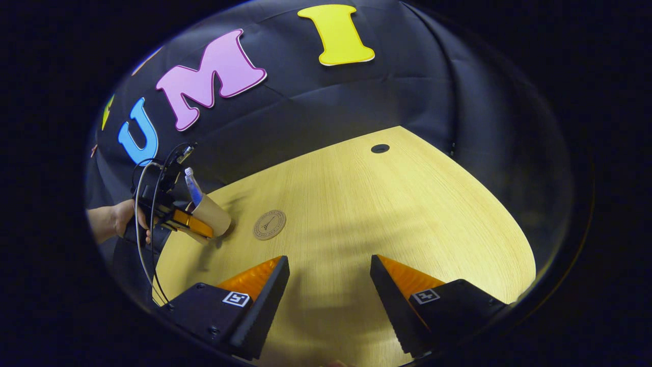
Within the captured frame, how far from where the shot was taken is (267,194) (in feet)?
1.538

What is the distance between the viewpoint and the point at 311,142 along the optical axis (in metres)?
0.559

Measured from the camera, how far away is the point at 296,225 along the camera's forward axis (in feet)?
1.056

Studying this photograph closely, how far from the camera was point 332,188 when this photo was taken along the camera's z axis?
38.2 centimetres

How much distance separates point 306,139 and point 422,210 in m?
0.449

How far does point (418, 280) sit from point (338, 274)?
145 millimetres

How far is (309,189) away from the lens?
1.360 feet

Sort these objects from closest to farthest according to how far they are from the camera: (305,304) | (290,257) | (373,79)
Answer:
(305,304) → (290,257) → (373,79)

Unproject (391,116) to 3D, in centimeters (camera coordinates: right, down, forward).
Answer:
(23.2, -28.8, 50.0)

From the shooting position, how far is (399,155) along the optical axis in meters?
0.395

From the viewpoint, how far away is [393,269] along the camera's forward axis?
111 mm

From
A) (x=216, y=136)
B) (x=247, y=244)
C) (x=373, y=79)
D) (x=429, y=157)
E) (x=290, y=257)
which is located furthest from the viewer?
(x=216, y=136)

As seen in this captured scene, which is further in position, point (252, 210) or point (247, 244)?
point (252, 210)

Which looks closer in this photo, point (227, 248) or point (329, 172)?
point (227, 248)

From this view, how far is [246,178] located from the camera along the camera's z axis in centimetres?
63.8

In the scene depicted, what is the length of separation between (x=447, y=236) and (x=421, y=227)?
1.93 inches

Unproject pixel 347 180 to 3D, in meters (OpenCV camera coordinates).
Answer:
(0.048, -0.020, 0.388)

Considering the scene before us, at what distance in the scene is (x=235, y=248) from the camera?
31.6 cm

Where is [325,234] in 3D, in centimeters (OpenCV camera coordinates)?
(-0.2, 9.2, 27.8)

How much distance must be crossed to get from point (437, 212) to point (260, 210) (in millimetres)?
409

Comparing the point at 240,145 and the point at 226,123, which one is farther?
the point at 240,145

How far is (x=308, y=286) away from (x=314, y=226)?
5.12 inches

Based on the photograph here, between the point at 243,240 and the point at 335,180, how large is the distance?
0.921ft
